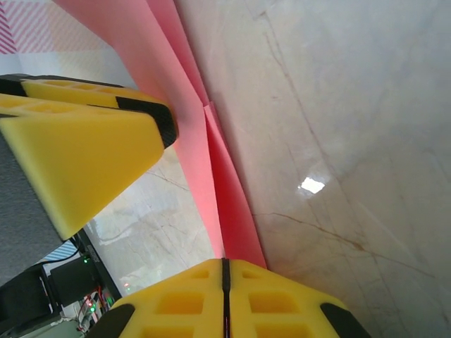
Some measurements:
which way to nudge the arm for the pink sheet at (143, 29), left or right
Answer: Left.
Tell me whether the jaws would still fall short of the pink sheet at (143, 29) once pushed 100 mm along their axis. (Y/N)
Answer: N.
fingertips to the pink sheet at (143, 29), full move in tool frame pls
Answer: 32 mm to the left; 74 mm up; 52 mm forward.
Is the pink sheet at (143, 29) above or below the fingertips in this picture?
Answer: Above.
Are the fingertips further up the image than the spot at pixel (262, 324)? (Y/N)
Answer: Y.
